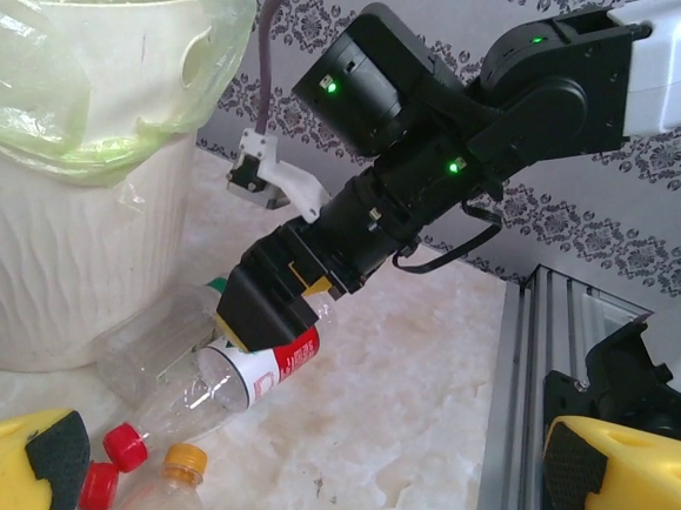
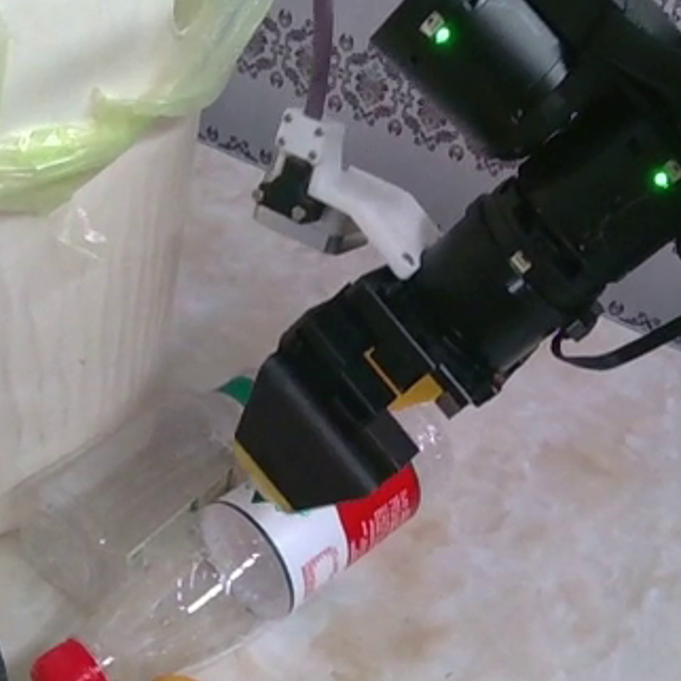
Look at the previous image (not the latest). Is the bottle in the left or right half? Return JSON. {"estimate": "left"}
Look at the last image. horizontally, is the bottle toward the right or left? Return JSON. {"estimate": "left"}
